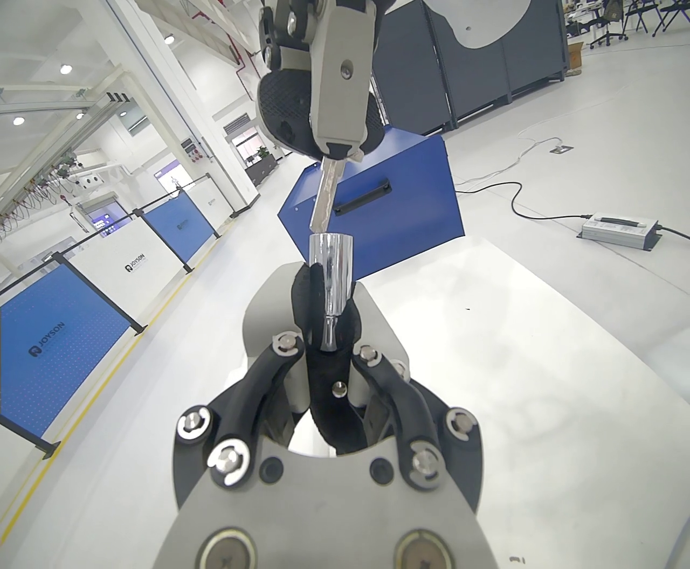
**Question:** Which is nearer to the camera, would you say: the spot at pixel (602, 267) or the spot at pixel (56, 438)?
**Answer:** The spot at pixel (602, 267).

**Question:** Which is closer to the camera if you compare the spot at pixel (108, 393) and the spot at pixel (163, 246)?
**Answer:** The spot at pixel (108, 393).

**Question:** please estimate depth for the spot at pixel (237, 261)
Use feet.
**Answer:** About 11.4 feet.

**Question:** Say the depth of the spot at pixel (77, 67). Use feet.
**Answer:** About 12.9 feet.

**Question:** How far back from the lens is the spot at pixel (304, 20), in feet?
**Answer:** About 0.3 feet.

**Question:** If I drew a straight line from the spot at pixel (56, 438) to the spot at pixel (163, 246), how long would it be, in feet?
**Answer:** About 9.1 feet.

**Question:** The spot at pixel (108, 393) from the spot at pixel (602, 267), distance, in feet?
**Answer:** About 11.6 feet.

